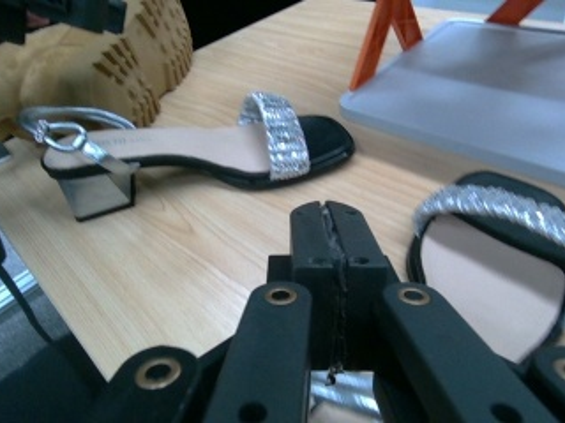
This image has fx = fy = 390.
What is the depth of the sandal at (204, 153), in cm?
29.7
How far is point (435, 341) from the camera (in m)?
0.057
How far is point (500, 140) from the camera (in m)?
0.302
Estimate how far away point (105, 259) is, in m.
0.276
